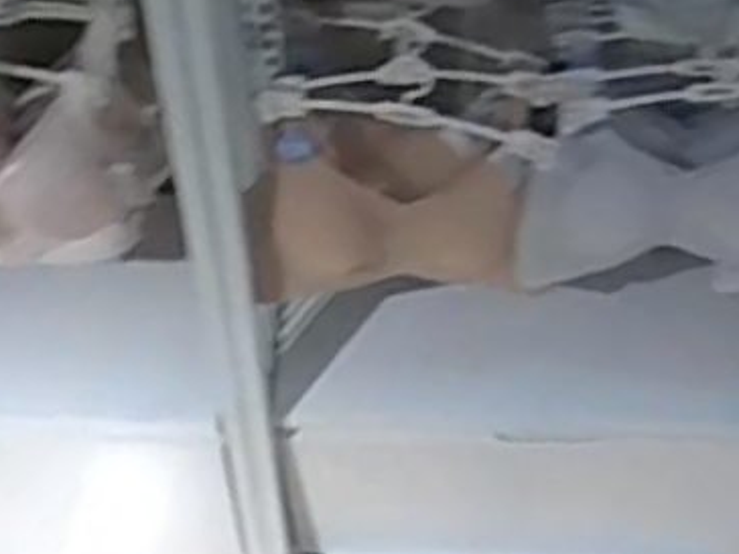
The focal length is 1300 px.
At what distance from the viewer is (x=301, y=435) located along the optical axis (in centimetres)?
147.5

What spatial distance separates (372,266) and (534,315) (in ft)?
0.647

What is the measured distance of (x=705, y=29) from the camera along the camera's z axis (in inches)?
41.80

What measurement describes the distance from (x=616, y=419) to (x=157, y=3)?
70.3 cm

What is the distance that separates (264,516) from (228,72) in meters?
0.652

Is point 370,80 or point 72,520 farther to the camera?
point 72,520

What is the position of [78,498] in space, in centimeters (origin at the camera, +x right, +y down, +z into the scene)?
(-36.6, 27.8, 161.1)

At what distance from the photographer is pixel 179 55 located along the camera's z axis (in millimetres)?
1087

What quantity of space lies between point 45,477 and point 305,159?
0.622 meters

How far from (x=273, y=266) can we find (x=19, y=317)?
0.384 m

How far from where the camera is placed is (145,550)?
5.376 ft

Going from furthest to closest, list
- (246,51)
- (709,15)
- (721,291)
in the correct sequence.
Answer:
(246,51) → (721,291) → (709,15)

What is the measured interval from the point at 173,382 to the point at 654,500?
0.577 m

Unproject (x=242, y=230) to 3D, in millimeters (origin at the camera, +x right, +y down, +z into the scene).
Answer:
(-121, -44, 1224)

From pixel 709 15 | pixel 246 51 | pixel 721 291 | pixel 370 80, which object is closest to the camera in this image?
pixel 709 15

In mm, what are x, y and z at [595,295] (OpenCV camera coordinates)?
(238, 19, 1388)

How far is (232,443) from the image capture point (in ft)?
4.829

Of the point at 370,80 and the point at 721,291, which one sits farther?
the point at 721,291

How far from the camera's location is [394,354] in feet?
4.770

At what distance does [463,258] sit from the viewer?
129.4 cm

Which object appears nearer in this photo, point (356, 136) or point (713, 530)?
point (356, 136)

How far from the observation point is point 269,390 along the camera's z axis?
1.447 metres

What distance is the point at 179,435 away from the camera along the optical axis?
1.578 meters
